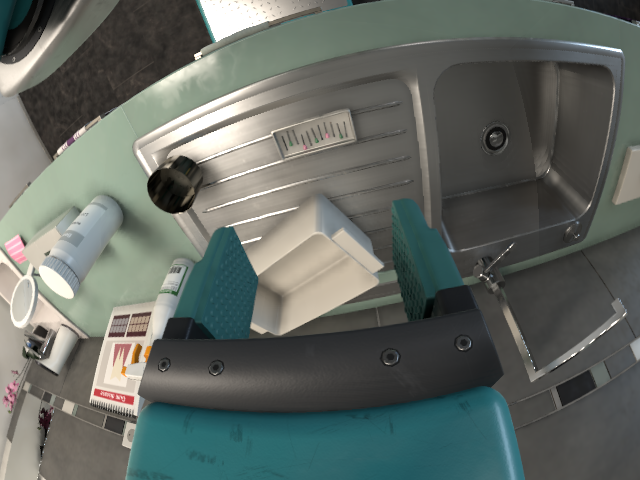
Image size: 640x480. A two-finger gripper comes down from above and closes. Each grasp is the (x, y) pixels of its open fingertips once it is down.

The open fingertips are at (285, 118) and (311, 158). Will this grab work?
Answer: Yes

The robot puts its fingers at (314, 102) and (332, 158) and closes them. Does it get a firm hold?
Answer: Yes

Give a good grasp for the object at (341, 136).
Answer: [[306, 111], [321, 156]]

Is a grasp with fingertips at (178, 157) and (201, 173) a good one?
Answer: No

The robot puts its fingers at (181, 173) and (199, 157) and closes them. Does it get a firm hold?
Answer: Yes

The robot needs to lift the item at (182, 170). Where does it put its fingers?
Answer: [[165, 151], [207, 185]]

